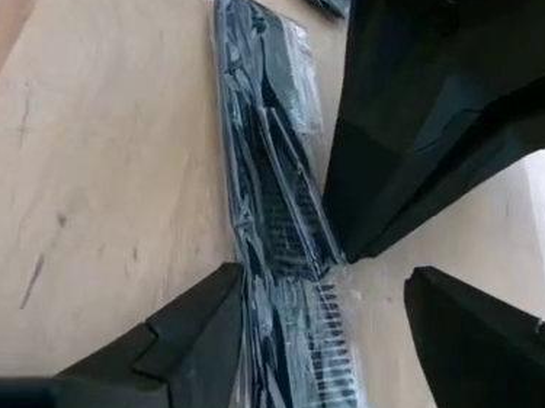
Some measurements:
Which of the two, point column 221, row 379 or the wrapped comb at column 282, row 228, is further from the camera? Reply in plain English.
Seen from the camera, of point column 221, row 379 and the wrapped comb at column 282, row 228 the further one is the wrapped comb at column 282, row 228.
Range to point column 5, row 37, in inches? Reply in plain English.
Along the camera's viewing axis, point column 5, row 37 is 4.0 in out.
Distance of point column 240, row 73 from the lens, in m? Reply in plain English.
Point column 240, row 73 appears at a camera distance of 0.128 m.
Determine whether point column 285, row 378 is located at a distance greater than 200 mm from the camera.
No
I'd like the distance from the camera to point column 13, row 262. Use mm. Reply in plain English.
Point column 13, row 262 lies at roughly 88 mm from the camera.
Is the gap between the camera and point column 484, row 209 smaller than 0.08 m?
No
